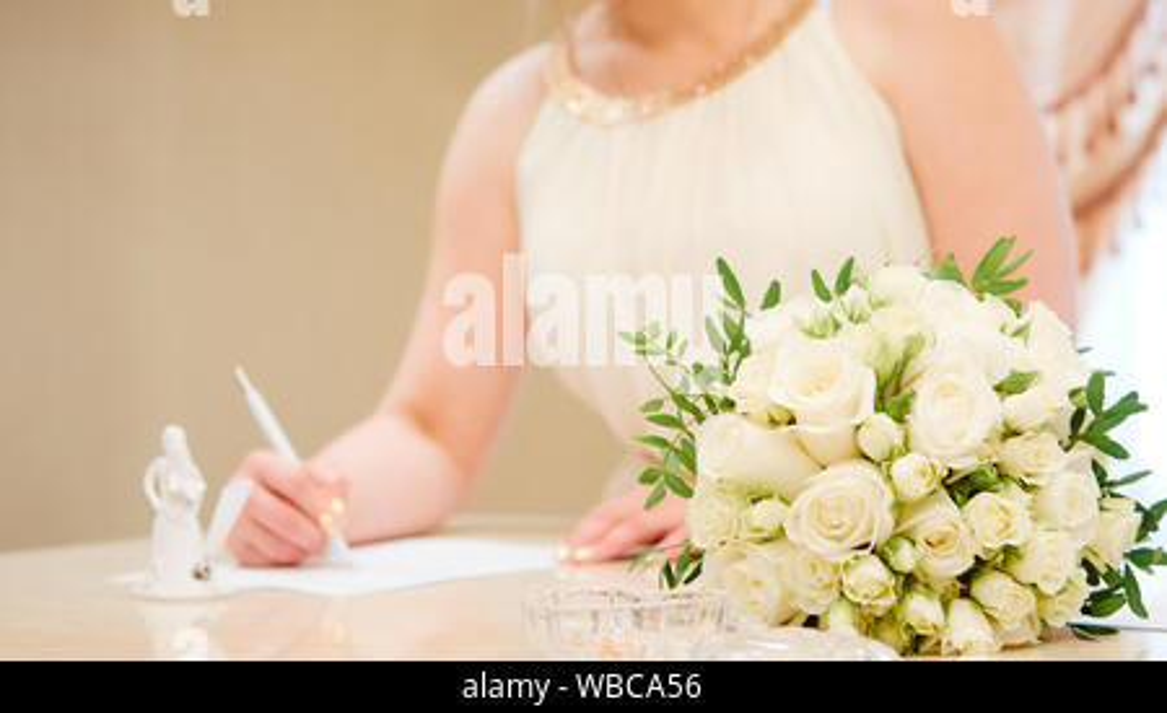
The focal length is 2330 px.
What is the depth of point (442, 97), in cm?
216.1
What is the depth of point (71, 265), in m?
1.921
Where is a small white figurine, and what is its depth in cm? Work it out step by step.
Position in the image: (175, 525)
Opposite edges: (172, 426), (177, 597)
Size in the image = √((177 − 172)² + (597 − 426)²) = 171 px
Actual size ≈ 10.5 cm
Depth = focal length × actual size / size in the image = 2330 × 10.5 / 171 = 143.1 cm
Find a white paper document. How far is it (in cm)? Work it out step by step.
Position in the image: (390, 569)
Opposite edges: (115, 579), (551, 553)
Size in the image = √((551 − 115)² + (579 − 553)²) = 437 px
Actual size ≈ 29.4 cm
Depth = focal length × actual size / size in the image = 2330 × 29.4 / 437 = 156.8 cm
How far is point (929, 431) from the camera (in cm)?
114.6
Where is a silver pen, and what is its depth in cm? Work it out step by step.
Position in the image: (291, 455)
Opposite edges: (237, 366), (351, 561)
Size in the image = √((351 − 237)² + (561 − 366)²) = 226 px
Actual size ≈ 14.9 cm
Depth = focal length × actual size / size in the image = 2330 × 14.9 / 226 = 153.6 cm
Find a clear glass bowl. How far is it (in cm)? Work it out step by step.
Position in the image: (623, 623)
Opposite edges: (525, 623), (727, 620)
Size in the image = √((727 − 525)² + (623 − 620)²) = 202 px
Actual size ≈ 10.0 cm
Depth = focal length × actual size / size in the image = 2330 × 10.0 / 202 = 115.3 cm
